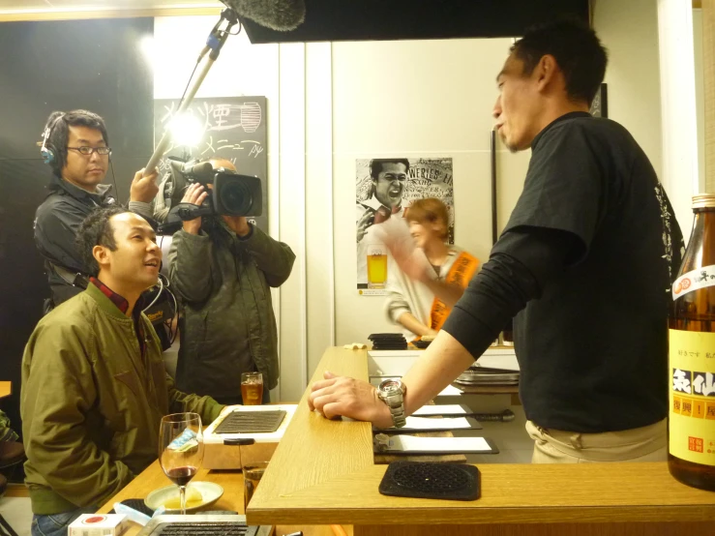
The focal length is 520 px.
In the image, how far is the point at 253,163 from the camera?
2539 mm

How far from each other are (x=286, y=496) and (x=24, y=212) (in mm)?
2519

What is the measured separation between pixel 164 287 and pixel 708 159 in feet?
6.99

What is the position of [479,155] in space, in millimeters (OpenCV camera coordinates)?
(598, -553, 2568)

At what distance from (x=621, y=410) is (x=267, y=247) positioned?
1.89 metres

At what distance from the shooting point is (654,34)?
1505mm

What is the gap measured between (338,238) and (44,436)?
150 centimetres

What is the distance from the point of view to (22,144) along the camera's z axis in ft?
8.38

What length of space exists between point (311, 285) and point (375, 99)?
3.21 ft

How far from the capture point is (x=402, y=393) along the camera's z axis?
79 cm

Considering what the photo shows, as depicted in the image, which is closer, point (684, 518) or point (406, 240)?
point (684, 518)

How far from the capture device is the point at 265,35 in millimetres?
2158

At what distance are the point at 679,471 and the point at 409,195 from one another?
6.78 ft

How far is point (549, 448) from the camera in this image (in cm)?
89

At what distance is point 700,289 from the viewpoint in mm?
573

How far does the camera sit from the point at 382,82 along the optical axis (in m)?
2.58

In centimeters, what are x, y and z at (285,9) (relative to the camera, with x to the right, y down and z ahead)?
(-27, -99, 200)

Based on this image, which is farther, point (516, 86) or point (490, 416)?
point (490, 416)

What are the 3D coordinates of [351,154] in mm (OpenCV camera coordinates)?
(-29, -560, 2580)

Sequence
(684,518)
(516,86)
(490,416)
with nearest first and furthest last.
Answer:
(684,518) → (516,86) → (490,416)

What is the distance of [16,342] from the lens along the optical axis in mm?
2518

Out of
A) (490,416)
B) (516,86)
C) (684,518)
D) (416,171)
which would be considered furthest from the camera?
(416,171)
